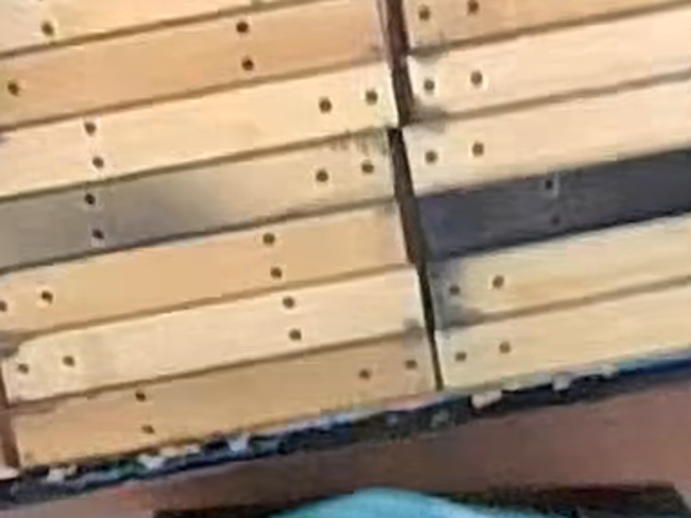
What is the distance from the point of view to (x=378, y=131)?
527 millimetres

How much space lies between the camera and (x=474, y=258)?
1.761 feet

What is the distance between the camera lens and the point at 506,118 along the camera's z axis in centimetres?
52.8

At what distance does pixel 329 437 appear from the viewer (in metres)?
0.549

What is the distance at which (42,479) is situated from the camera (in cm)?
55.0

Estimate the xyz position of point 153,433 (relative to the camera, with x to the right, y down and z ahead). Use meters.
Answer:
(-0.083, 0.076, 0.544)

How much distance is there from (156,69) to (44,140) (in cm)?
5.5

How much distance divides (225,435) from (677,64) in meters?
0.248

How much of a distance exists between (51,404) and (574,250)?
0.233 m

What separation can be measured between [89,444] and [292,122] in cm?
16.5

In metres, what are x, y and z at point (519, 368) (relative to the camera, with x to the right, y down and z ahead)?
(0.075, 0.048, 0.545)

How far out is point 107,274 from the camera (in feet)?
1.745

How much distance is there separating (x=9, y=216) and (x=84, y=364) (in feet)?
0.230

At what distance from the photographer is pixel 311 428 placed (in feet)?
1.791

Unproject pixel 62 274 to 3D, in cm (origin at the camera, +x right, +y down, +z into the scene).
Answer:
(-11.9, 0.7, 53.1)

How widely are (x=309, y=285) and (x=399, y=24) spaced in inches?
4.53

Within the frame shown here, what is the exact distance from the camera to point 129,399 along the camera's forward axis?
541mm

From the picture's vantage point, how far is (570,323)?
0.543 meters
